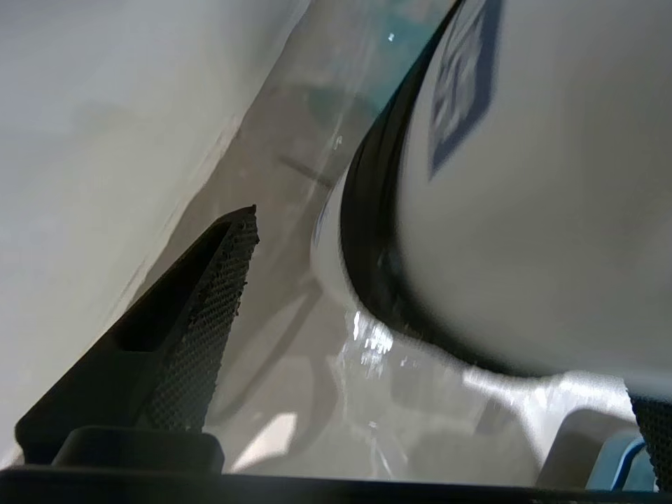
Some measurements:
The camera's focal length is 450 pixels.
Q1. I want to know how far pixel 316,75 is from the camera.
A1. ~25.9cm

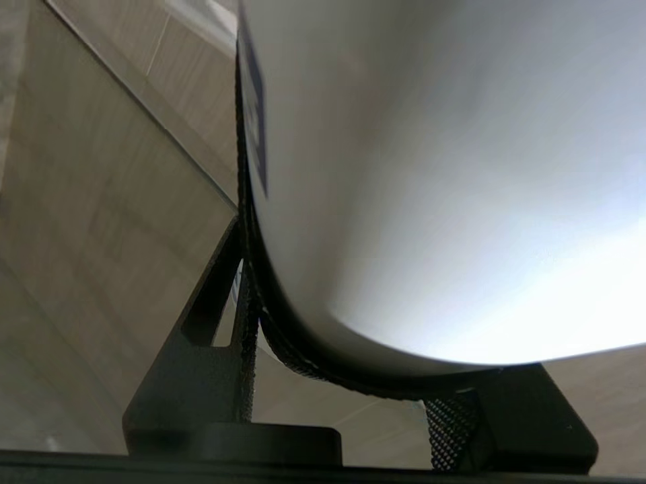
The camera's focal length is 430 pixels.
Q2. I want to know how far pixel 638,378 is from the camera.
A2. ~45.8cm

